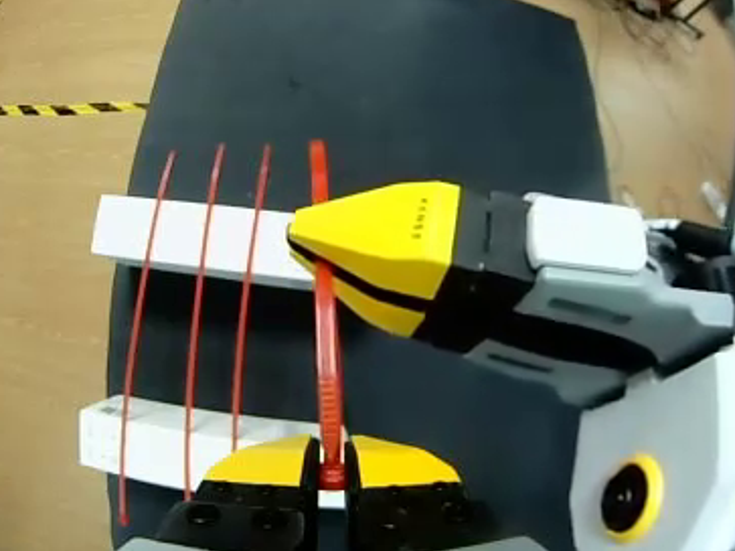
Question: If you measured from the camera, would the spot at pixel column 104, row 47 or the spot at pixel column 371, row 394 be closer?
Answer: spot at pixel column 371, row 394

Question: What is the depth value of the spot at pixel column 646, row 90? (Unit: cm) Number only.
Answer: 164.2

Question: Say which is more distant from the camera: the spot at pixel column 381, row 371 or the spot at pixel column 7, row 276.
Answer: spot at pixel column 7, row 276

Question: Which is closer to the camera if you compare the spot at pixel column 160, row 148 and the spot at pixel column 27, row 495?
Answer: spot at pixel column 160, row 148

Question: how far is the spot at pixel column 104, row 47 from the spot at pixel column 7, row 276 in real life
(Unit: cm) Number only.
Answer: 93.9

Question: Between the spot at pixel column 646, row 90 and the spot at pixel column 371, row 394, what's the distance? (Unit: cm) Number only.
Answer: 207.0

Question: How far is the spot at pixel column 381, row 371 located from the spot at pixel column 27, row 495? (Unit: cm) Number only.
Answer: 149.7

